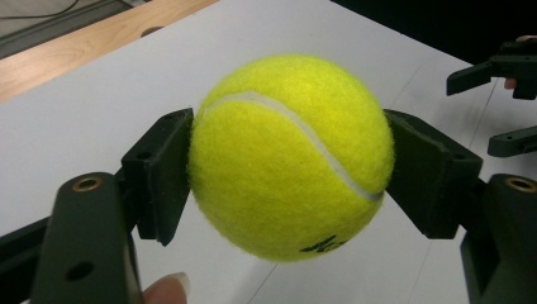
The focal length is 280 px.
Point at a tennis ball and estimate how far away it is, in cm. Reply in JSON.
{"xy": [291, 155], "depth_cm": 7.6}
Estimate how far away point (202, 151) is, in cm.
8.9
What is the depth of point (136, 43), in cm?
34.6
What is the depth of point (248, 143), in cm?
7.8
